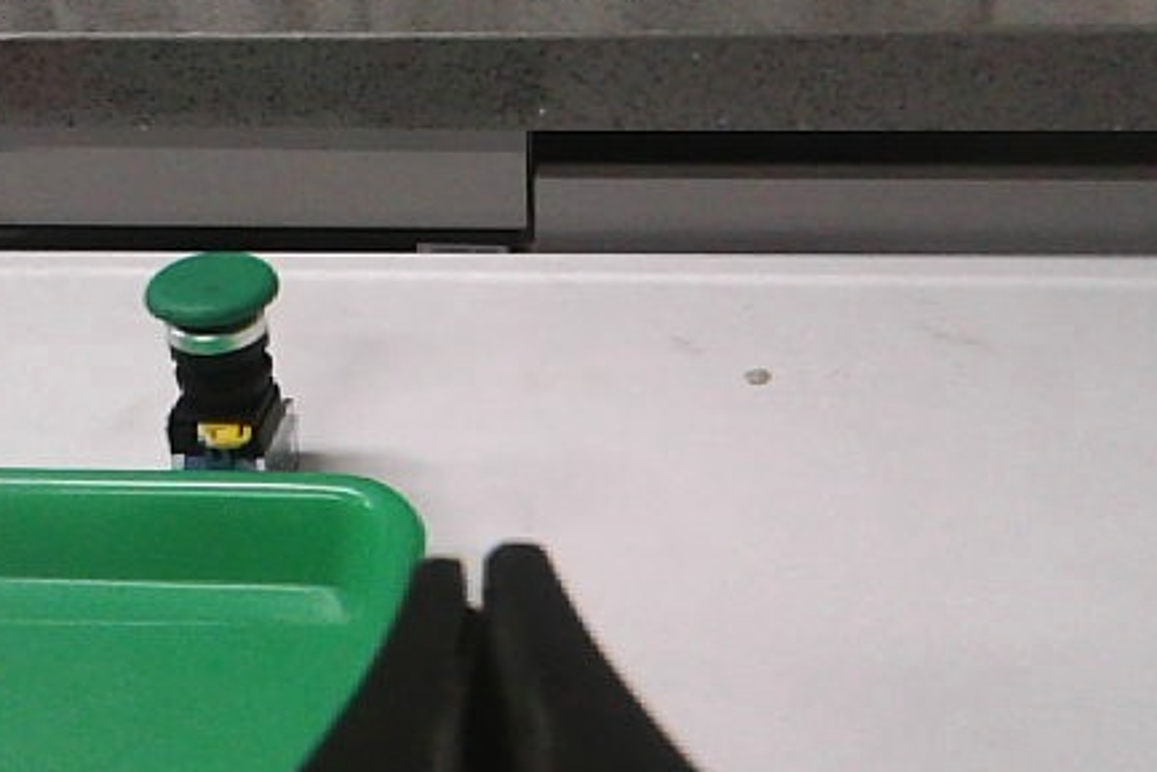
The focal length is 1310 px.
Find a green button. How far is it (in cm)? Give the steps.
Location: (217, 289)
Opposite edges: (148, 292), (276, 292)
Span in the image = 276 - 148 = 128 px
True span ≈ 3.6 cm
Depth = focal length × true span / span in the image = 1310 × 3.6 / 128 = 36.8 cm
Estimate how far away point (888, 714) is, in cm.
33.0
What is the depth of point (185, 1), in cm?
55.3
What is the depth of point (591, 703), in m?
0.09
